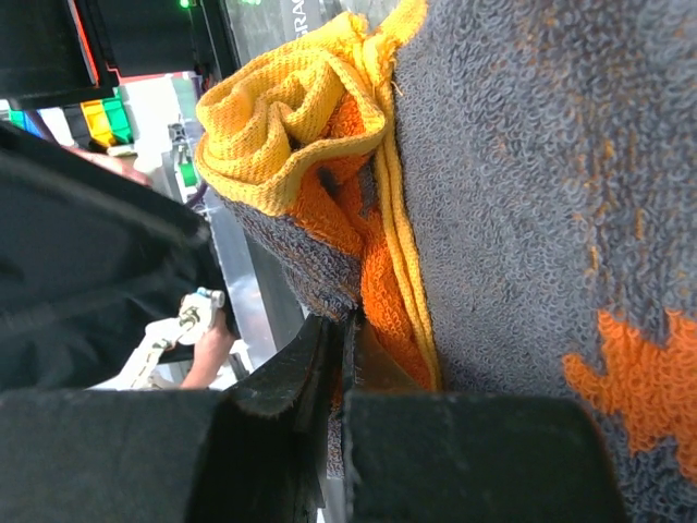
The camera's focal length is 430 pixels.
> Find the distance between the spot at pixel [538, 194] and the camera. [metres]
0.074
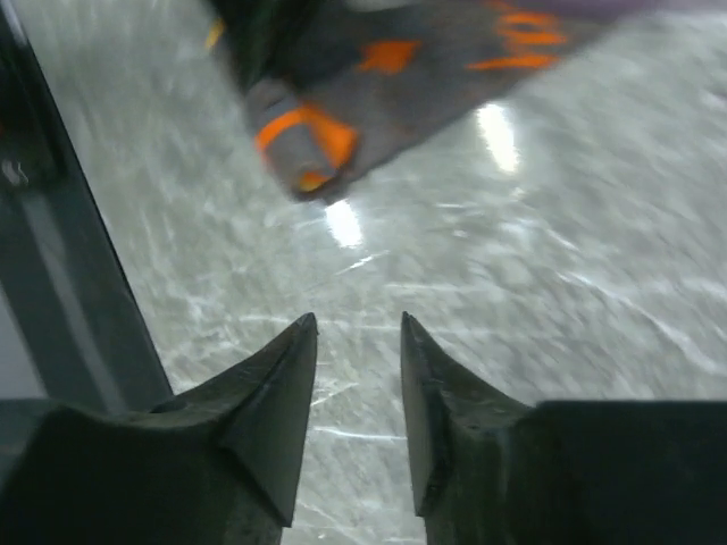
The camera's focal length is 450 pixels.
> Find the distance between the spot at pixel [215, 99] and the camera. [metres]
0.326
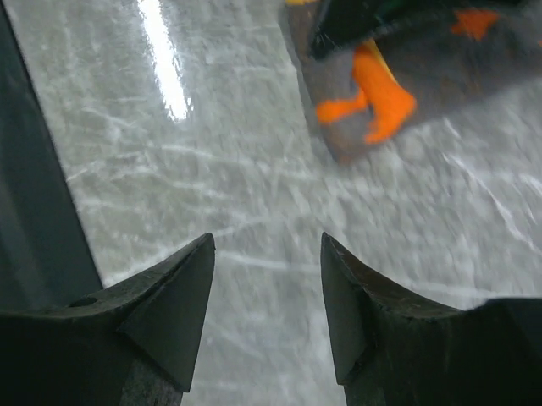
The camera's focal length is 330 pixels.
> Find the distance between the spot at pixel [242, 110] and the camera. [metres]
0.256
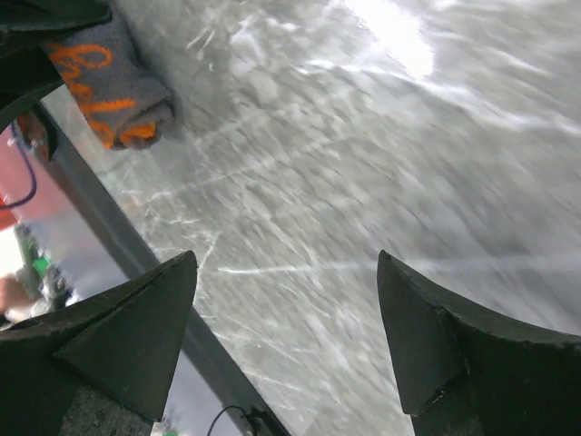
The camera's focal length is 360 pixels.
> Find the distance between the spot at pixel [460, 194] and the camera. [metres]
0.152
